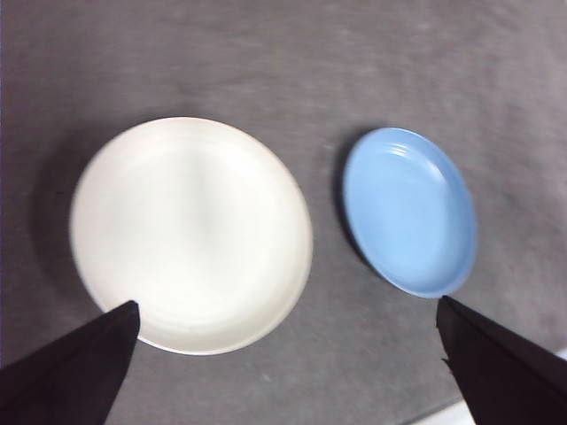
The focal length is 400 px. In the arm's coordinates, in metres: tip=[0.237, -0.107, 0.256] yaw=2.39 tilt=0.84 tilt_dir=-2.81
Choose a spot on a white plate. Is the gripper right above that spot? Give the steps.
White plate: at (190, 234)
Where the gripper would land: (158, 344)
Error right in the image ≈ 0.020 m
Error up in the image ≈ 0.094 m
Image right, in the arm's axes = (cos(yaw), sin(yaw)) = (cos(2.39), sin(2.39)) = (-0.731, 0.683)
Image up, in the arm's axes = (-sin(yaw), cos(yaw)) = (-0.683, -0.731)
Move = error right * image right + error up * image up = 0.020 * (-0.731, 0.683) + 0.094 * (-0.683, -0.731) = (-0.079, -0.055) m
Target = tip + move = (0.237, -0.107) + (-0.079, -0.055) = (0.158, -0.162) m
Distance to move = sqrt((-0.079)^2 + (-0.055)^2) = 0.096 m
Lined up (within 0.02 m)? 0.096 >= 0.02, so no
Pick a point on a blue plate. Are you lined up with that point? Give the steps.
Blue plate: at (409, 212)
Where the gripper would land: (158, 344)
Error right in the image ≈ 0.281 m
Error up in the image ≈ 0.158 m
Image right, in the arm's axes = (cos(yaw), sin(yaw)) = (cos(2.39), sin(2.39)) = (-0.731, 0.683)
Image up, in the arm's axes = (-sin(yaw), cos(yaw)) = (-0.683, -0.731)
Move = error right * image right + error up * image up = 0.281 * (-0.731, 0.683) + 0.158 * (-0.683, -0.731) = (-0.313, 0.076) m
Target = tip + move = (0.237, -0.107) + (-0.313, 0.076) = (-0.076, -0.031) m
Distance to move = sqrt((-0.313)^2 + 0.076^2) = 0.322 m
Lined up (within 0.02 m)? 0.322 >= 0.02, so no
